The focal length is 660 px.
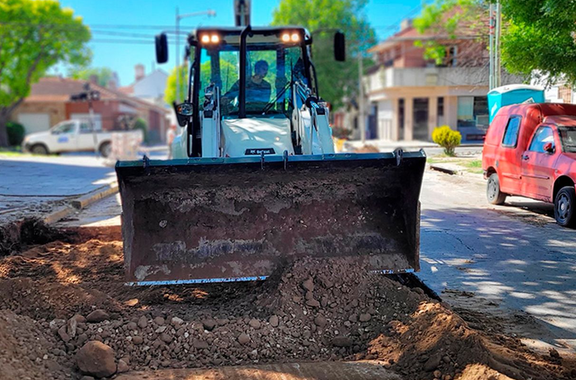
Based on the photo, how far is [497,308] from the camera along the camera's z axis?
642 centimetres

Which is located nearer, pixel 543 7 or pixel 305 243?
pixel 305 243

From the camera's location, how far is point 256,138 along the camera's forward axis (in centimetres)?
815

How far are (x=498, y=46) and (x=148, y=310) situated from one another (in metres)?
11.0

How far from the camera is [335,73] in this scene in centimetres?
5013

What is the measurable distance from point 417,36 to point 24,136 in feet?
86.6

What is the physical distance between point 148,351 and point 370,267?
93.7 inches

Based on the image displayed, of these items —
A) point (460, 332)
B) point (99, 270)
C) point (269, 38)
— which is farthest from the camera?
point (269, 38)

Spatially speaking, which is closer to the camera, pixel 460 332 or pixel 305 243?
pixel 460 332

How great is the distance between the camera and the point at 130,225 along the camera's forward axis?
612cm

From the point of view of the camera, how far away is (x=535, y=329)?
5.80m

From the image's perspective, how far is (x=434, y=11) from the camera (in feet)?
120

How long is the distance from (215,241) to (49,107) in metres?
47.3

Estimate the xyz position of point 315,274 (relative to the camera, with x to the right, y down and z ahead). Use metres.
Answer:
(0.25, 0.75, 5.90)

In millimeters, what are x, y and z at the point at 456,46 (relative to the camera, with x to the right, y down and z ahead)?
(7644, -6494, 30264)

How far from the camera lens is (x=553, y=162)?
11076 millimetres

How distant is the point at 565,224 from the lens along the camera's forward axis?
10.6m

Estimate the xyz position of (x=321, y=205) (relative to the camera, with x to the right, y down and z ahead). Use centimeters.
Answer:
(33, 15, 655)

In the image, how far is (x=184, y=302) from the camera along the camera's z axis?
6.18 meters

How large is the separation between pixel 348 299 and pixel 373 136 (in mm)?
49957

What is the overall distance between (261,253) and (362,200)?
114 centimetres

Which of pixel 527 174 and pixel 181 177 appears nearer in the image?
pixel 181 177

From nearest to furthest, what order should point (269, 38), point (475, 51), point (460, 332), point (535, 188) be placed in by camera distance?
point (460, 332), point (269, 38), point (535, 188), point (475, 51)
